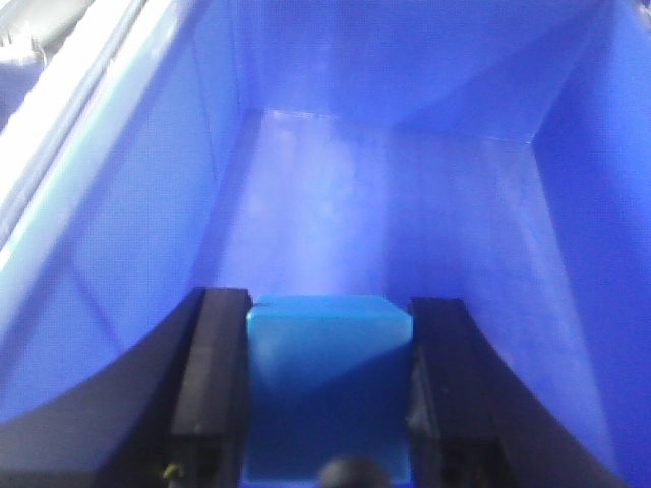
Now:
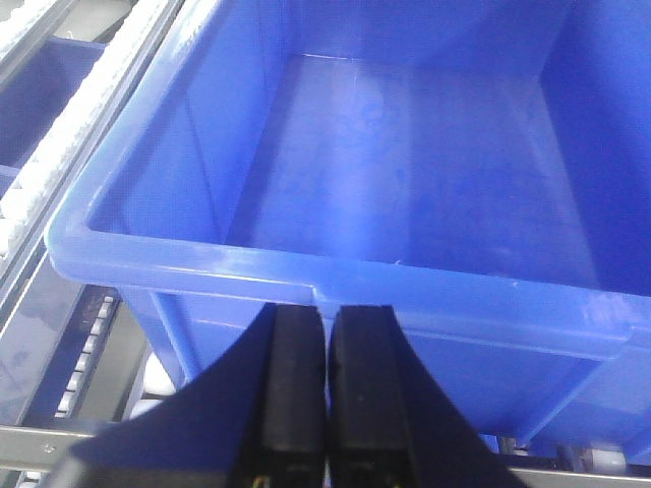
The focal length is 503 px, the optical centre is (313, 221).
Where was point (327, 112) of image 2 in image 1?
[288, 188]
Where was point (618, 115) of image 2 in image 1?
[638, 234]
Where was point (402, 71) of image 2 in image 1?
[377, 133]
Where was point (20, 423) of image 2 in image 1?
out of view
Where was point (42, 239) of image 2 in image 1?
out of view
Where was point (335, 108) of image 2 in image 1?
[298, 182]
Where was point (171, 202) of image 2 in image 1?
hidden
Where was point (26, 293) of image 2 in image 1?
out of view
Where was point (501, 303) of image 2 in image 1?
out of view
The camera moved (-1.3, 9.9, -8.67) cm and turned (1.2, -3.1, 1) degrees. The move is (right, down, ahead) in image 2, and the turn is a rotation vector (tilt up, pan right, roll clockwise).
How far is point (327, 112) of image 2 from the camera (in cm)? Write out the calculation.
Match in image 1: (288, 188)
Lens distortion: small
With the camera's turn undone = (288, 188) rotated by (-1.2, 3.1, -1) degrees = (315, 199)
Shift in y = 199 − 112 = 87 px
Pixels from centre = 199 − 221 = -22 px
Depth = (focal length × move down − pixels from centre × move ahead) / shift = (503 × 9.9 − (-22) × (-8.67)) / 87 = (4979.7 − 190.74) / 87 = 4788.96 / 87 = 55.0 cm
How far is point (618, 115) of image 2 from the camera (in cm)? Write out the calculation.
Match in image 1: (638, 234)
Lens distortion: small
With the camera's turn undone = (638, 234) rotated by (-1.2, 3.1, -1) degrees = (679, 239)
Shift in y = 239 − 115 = 124 px
Pixels from centre = 239 − 221 = 18 px
Depth = (focal length × move down − pixels from centre × move ahead) / shift = (503 × 9.9 − 18 × (-8.67)) / 124 = (4979.7 − (-156.06)) / 124 = 5135.76 / 124 = 41.4 cm
